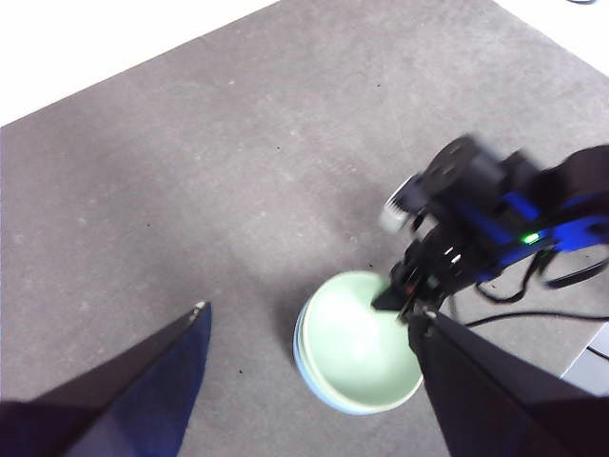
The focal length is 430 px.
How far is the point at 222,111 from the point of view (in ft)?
2.335

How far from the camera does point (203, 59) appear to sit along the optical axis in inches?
30.32

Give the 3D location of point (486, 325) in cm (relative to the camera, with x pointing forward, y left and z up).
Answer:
(55.9, -22.6, -12.4)

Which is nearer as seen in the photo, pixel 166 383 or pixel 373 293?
pixel 166 383

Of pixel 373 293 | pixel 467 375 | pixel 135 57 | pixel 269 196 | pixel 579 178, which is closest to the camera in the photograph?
pixel 467 375

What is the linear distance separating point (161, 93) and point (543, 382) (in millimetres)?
748

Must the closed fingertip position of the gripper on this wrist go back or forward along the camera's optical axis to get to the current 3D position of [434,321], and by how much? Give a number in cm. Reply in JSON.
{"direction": "back", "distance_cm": 2.0}

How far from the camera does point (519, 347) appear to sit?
0.547m

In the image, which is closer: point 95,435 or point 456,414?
point 95,435

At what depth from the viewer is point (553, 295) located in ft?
1.922

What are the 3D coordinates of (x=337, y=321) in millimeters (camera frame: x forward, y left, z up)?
(469, -28, -100)

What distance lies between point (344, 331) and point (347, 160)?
1.007 ft

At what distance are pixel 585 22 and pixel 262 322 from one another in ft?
2.816

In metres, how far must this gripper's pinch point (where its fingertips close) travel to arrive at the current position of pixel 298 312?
0.425

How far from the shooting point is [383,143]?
0.701m

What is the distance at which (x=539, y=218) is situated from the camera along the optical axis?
32.3cm

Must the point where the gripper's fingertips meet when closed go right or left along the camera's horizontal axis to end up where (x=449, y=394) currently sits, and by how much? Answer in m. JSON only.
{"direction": "right", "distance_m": 0.033}

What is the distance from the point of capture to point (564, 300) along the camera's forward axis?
58.3 centimetres

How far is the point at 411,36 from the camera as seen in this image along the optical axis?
83.9 centimetres

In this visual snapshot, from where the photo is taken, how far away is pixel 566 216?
1.012 feet

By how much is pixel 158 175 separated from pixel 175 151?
4.9 cm

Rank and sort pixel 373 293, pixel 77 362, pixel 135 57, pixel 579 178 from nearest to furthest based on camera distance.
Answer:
pixel 579 178
pixel 373 293
pixel 77 362
pixel 135 57

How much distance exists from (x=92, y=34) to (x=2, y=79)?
14.1cm

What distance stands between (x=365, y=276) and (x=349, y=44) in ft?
1.727

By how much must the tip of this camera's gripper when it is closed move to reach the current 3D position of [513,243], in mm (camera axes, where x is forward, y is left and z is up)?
(212, -160, 16)

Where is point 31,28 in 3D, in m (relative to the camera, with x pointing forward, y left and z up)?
(0.583, 0.378, 0.272)
